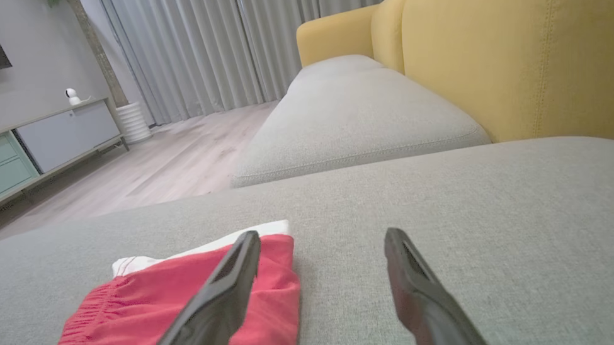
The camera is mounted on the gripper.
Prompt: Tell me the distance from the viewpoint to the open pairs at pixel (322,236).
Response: around 0.29 meters

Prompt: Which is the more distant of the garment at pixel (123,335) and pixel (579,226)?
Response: pixel (579,226)

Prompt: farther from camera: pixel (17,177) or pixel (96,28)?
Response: pixel (96,28)

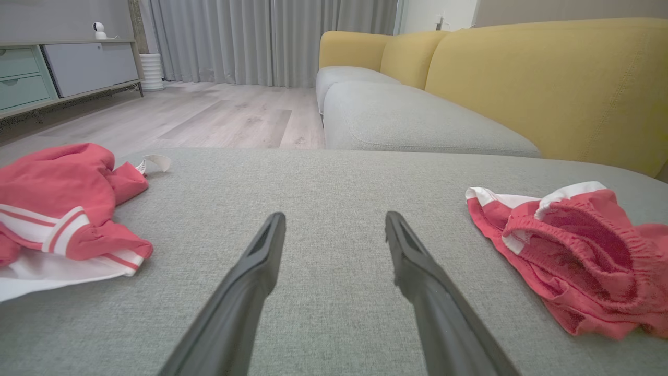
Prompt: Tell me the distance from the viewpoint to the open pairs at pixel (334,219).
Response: around 0.26 meters

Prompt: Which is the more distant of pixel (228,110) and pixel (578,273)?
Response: pixel (228,110)

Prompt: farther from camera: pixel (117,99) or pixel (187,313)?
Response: pixel (117,99)

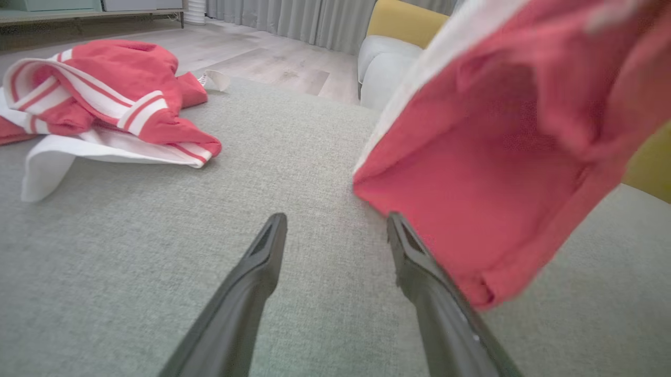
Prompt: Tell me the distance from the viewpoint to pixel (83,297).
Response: around 0.12 meters

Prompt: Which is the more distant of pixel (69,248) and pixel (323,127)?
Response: pixel (323,127)

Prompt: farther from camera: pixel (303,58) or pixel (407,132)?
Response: pixel (303,58)

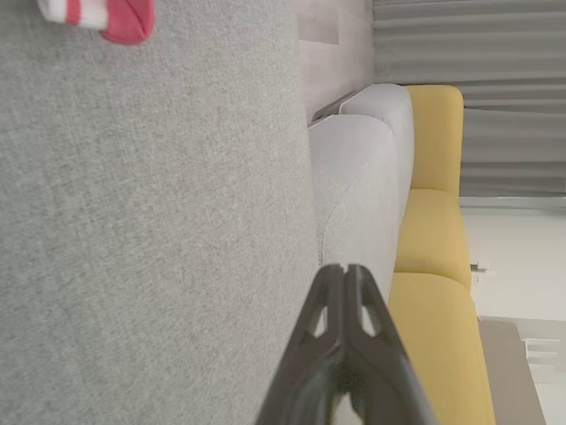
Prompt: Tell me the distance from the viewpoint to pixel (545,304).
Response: around 1.96 meters

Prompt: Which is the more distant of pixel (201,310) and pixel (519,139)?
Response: pixel (519,139)

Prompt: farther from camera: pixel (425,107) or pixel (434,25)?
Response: pixel (434,25)

